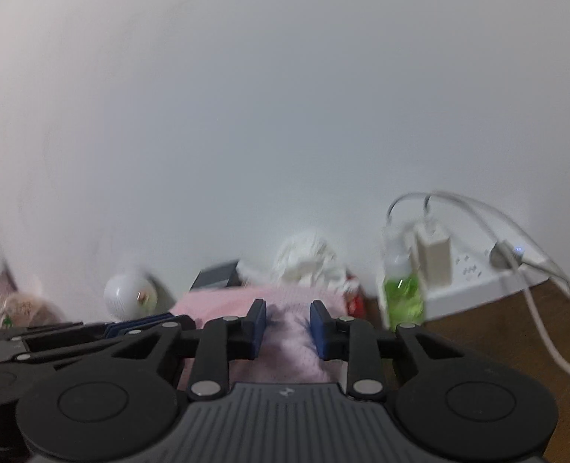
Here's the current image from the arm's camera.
Find the distance between point (209, 121) and the camera. Tell me briefly.
Around 28.0 cm.
Looking at this photo, is point (183, 124) farther from the camera than point (408, 65)? Answer yes or no.
Yes.
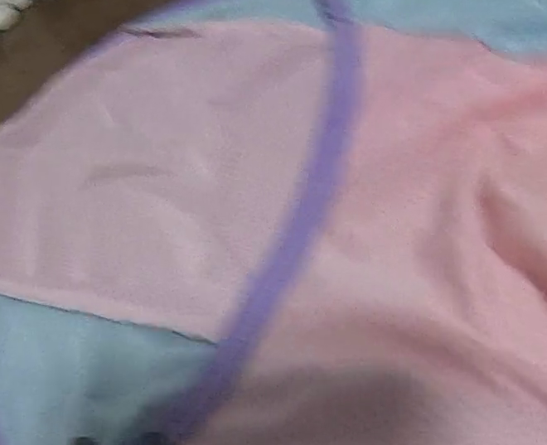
Find the distance between point (152, 94) and the camera. Tell me briefly.
Around 25.5 cm.
Looking at this photo, is point (520, 105) farther from the camera than point (290, 389)? Answer yes or no.
Yes.
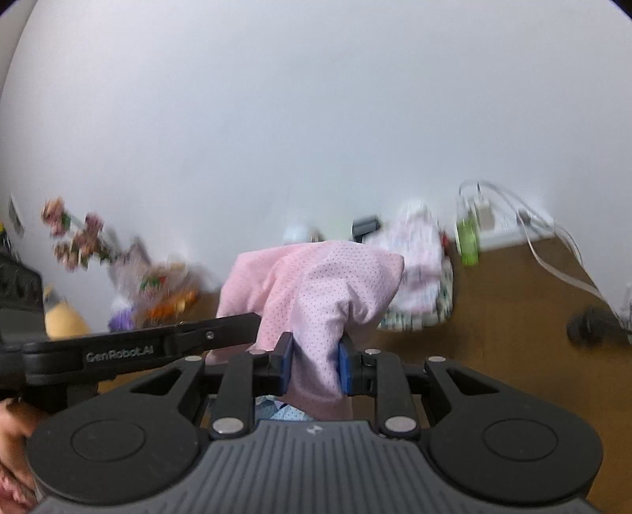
Find the distance between point (294, 199) and the camera. Tell me briefly.
Around 65.3 cm.
Looking at this photo, is point (435, 361) farther from the camera than point (456, 164)? Answer yes or no.
No.
